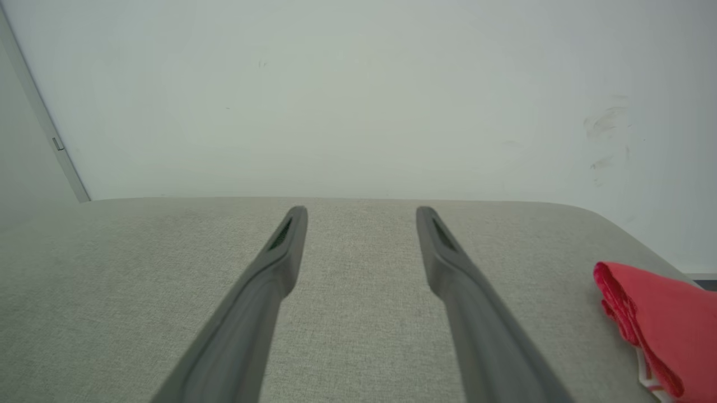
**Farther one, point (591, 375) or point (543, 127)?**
point (543, 127)

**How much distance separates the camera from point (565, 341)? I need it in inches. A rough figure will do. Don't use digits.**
nine inches

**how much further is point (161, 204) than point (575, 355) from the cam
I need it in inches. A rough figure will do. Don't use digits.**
thirteen inches

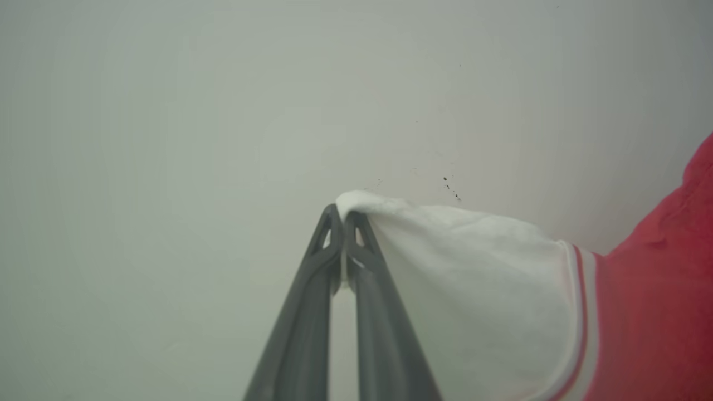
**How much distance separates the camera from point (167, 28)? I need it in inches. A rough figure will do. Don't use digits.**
fourteen inches

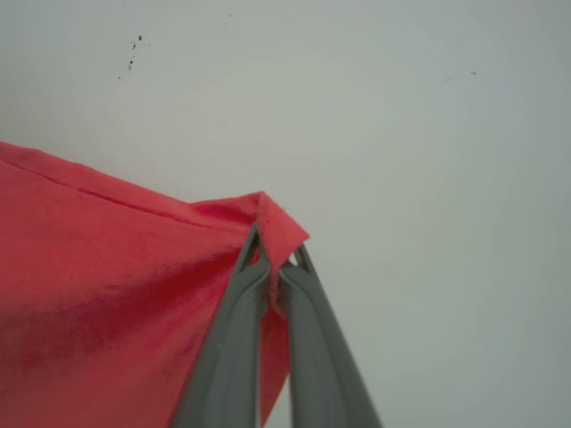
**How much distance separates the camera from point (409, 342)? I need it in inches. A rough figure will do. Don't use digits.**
sixteen inches

